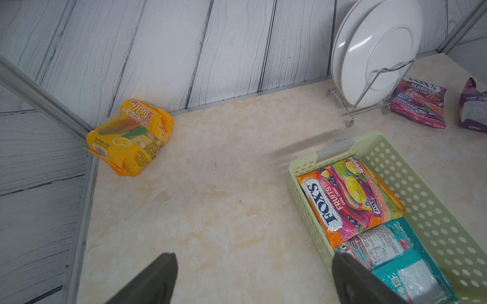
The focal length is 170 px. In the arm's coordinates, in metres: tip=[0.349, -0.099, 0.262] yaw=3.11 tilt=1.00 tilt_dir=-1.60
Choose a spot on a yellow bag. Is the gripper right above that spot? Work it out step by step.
Yellow bag: pixel (127, 139)
Spot straight below the gripper: (251, 265)
Error right in the image ≈ -0.275 m
Error up in the image ≈ 0.229 m
Image right, in the arm's axes = (cos(yaw), sin(yaw)) = (cos(3.11), sin(3.11)) = (-1.000, 0.032)
Image up, in the arm's axes = (-sin(yaw), cos(yaw)) = (-0.032, -1.000)
Move = error right × image right + error up × image up = -0.275 × (-1.000, 0.032) + 0.229 × (-0.032, -1.000) = (0.268, -0.238) m
Target = tip + move = (0.349, -0.099) + (0.268, -0.238) = (0.617, -0.337) m
Distance to move = √(0.268² + (-0.238)²) = 0.358 m
Lined up (within 0.02 m)? 0.358 ≥ 0.02, so no
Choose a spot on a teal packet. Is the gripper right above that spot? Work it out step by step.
Teal packet: pixel (384, 243)
Spot straight below the gripper: (251, 265)
Error right in the image ≈ 0.230 m
Error up in the image ≈ 0.029 m
Image right, in the arm's axes = (cos(yaw), sin(yaw)) = (cos(3.11), sin(3.11)) = (-1.000, 0.032)
Image up, in the arm's axes = (-sin(yaw), cos(yaw)) = (-0.032, -1.000)
Move = error right × image right + error up × image up = 0.230 × (-1.000, 0.032) + 0.029 × (-0.032, -1.000) = (-0.231, -0.022) m
Target = tip + move = (0.349, -0.099) + (-0.231, -0.022) = (0.118, -0.121) m
Distance to move = √((-0.231)² + (-0.022)²) = 0.232 m
Lined up (within 0.02 m)? 0.232 ≥ 0.02, so no
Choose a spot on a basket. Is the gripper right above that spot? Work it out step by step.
Basket: pixel (449, 232)
Spot straight below the gripper: (251, 265)
Error right in the image ≈ 0.310 m
Error up in the image ≈ 0.039 m
Image right, in the arm's axes = (cos(yaw), sin(yaw)) = (cos(3.11), sin(3.11)) = (-1.000, 0.032)
Image up, in the arm's axes = (-sin(yaw), cos(yaw)) = (-0.032, -1.000)
Move = error right × image right + error up × image up = 0.310 × (-1.000, 0.032) + 0.039 × (-0.032, -1.000) = (-0.311, -0.029) m
Target = tip + move = (0.349, -0.099) + (-0.311, -0.029) = (0.038, -0.128) m
Distance to move = √((-0.311)² + (-0.029)²) = 0.312 m
Lined up (within 0.02 m)? 0.312 ≥ 0.02, so no
